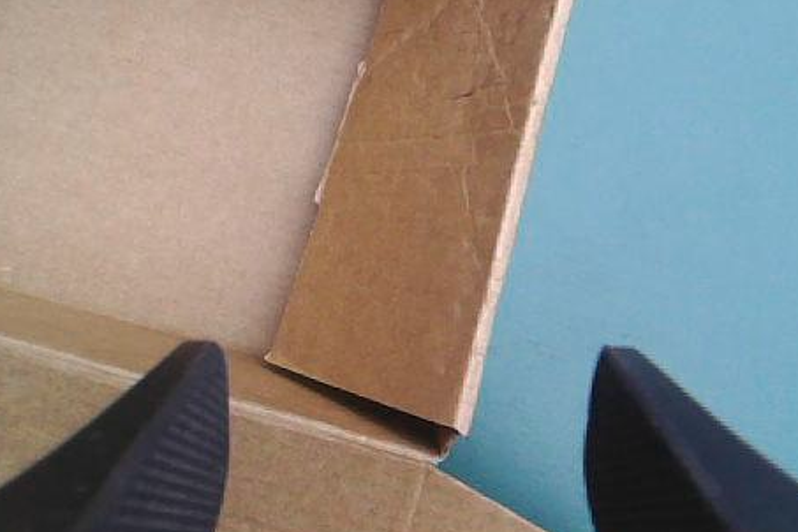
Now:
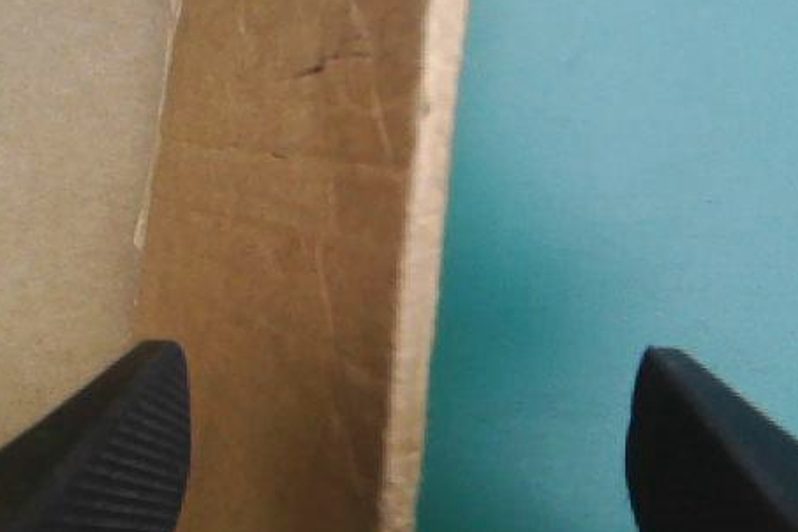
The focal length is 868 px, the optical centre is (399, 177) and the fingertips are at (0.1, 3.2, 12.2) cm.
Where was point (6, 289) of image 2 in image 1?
[212, 226]
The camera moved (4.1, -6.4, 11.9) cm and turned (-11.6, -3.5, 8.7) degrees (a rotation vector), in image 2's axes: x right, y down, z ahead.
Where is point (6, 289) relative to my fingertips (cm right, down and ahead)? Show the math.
Match in image 1: (212, 226)
Lens distortion: small
Corrected for the turn = (212, 226) rotated by (11.6, 3.5, -8.7) degrees = (262, 74)
Shift in x = 262 − 6 = 256 px
Pixels from centre = 262 − 399 = -137 px
Depth = (focal length × move right − pixels from centre × move ahead) / shift = (868 × 4.1 − (-137) × 11.9) / 256 = (3558.8 − (-1630.3)) / 256 = 5189.1 / 256 = 20.3 cm
Right of the camera = (x − centre x) × depth / focal length = (6 − 399) × 20.3 / 868 = -9.2 cm
Down from the camera = (y − centre y) × depth / focal length = (289 − 177) × 20.3 / 868 = 2.6 cm
Offset = (right, down, depth) − fingertips = (-9.2, 2.6, 20.3) − (0.1, 3.2, 12.2) = (-9.3, -0.6, 8.1) cm
Between the fingers? no
